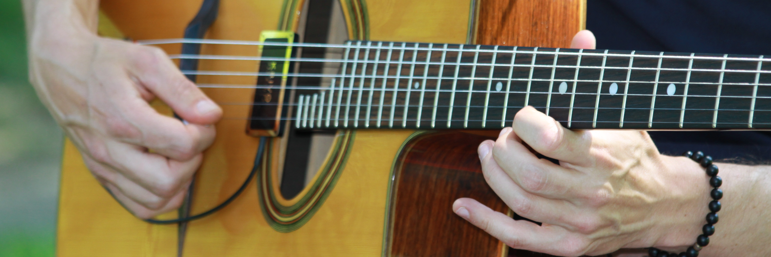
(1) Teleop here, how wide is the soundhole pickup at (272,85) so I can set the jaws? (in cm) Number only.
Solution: 2.3
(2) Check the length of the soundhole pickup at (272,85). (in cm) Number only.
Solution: 7.5
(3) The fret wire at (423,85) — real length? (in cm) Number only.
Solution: 5.3
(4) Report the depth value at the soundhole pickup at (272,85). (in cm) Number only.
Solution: 38.7
